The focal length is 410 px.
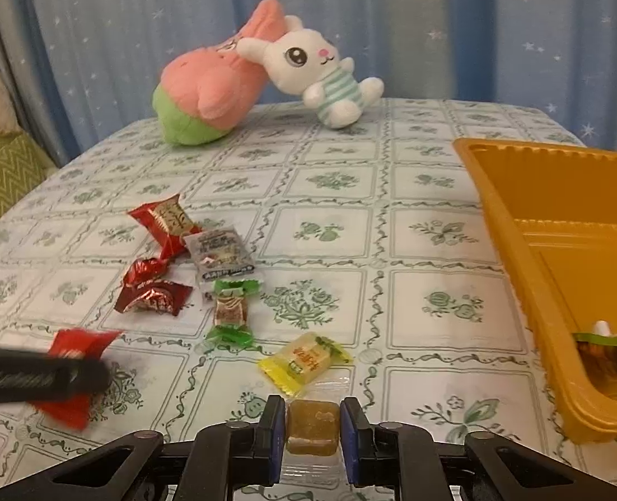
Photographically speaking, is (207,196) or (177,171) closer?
(207,196)

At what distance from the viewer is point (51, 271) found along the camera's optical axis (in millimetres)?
339

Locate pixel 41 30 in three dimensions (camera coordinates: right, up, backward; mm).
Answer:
(-847, 745, -1017)

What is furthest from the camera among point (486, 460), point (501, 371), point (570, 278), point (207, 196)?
point (207, 196)

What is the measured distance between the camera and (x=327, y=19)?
74.4cm

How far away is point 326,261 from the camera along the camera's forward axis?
30.1 centimetres

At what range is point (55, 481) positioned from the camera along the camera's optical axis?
2.32 inches

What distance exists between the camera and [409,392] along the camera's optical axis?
0.657 feet

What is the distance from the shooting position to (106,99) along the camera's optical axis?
43.25 inches

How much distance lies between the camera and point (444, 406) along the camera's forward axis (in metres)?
0.19

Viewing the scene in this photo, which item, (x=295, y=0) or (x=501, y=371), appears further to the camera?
(x=295, y=0)

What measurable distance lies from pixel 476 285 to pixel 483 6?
25.23 inches

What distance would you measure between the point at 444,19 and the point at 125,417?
69.9cm

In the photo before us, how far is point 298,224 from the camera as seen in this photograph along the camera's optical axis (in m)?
0.35

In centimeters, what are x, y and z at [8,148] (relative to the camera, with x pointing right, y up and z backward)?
(-92.2, 35.1, -103.5)

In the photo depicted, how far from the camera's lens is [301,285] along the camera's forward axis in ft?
0.92

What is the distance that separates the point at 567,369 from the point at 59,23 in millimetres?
1439

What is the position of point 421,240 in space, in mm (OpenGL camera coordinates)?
(86, 8, -313)

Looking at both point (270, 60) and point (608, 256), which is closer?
point (608, 256)

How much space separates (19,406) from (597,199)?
1.566 feet

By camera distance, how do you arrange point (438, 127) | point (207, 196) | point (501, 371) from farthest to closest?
point (438, 127) > point (207, 196) > point (501, 371)

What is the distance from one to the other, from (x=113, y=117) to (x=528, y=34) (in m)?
1.10

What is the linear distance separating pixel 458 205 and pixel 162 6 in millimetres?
869
